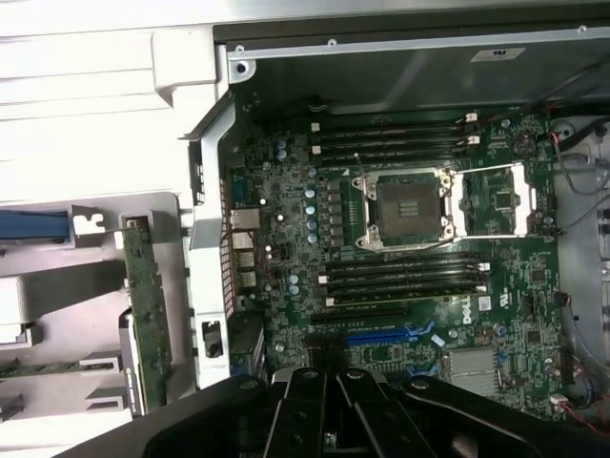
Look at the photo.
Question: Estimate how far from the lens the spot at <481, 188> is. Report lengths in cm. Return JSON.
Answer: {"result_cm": 35.4}

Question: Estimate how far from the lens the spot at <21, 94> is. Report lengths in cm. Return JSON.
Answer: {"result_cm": 36.4}

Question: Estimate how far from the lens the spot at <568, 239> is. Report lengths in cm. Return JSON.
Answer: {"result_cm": 36.5}

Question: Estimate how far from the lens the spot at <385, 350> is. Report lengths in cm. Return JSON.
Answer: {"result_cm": 35.5}

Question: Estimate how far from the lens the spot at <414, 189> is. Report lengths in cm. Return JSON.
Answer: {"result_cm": 35.0}

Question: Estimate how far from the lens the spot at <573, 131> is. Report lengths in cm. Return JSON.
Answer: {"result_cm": 36.9}

